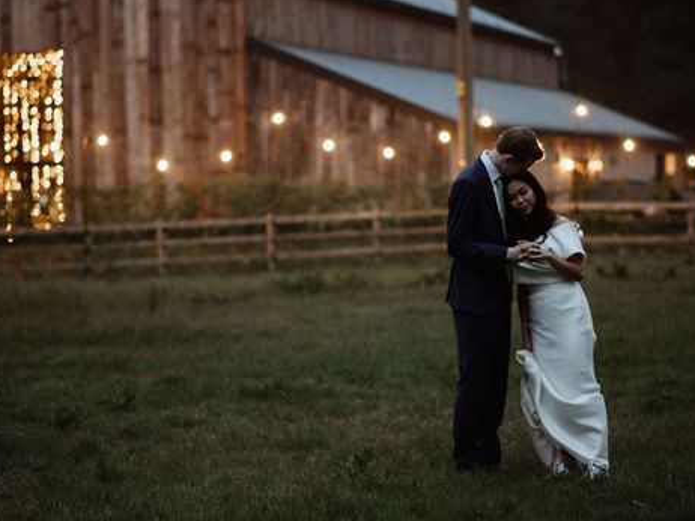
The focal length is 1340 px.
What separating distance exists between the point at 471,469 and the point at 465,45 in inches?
611

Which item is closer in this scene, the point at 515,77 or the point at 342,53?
the point at 342,53

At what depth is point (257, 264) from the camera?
81.6 ft

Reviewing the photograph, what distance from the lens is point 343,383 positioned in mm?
11253

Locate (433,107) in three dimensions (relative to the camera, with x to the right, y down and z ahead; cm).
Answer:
(196, -347, 3035)

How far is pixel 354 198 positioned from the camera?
28.1 metres

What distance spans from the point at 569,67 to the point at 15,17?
119ft

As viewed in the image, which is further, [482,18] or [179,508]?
[482,18]

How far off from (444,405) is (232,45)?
2163 cm

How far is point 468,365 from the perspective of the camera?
7800 mm

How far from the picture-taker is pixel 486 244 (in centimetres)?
764

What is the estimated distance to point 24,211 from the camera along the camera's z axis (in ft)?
87.3

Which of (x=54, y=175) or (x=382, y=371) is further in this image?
(x=54, y=175)

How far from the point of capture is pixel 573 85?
62.9m

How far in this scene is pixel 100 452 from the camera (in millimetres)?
8727

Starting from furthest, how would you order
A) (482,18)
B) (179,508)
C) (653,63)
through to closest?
(653,63), (482,18), (179,508)

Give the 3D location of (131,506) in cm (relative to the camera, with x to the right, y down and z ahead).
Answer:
(-117, 133, 722)

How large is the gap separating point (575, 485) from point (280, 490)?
5.33 feet

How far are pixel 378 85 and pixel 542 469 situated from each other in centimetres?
2347

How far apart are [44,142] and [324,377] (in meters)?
21.6

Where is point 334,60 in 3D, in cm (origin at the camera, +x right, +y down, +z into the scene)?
(-32, -494, 3312)

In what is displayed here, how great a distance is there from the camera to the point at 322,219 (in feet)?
82.8

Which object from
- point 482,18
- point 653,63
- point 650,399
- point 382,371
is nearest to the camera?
point 650,399
